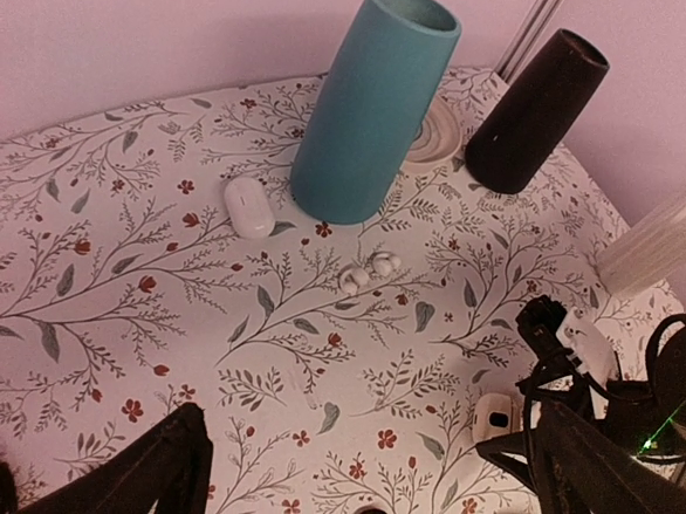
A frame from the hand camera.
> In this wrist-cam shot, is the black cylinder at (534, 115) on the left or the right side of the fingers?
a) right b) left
a
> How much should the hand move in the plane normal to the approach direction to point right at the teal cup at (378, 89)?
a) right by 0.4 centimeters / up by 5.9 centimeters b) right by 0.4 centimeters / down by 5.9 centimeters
a
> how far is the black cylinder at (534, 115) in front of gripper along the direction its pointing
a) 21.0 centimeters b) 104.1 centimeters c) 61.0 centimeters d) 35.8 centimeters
d
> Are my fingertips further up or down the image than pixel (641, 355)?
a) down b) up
a
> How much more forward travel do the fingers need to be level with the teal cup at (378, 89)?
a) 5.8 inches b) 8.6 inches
b
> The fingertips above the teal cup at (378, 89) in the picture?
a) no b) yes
a
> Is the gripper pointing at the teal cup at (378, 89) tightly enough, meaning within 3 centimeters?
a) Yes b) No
b
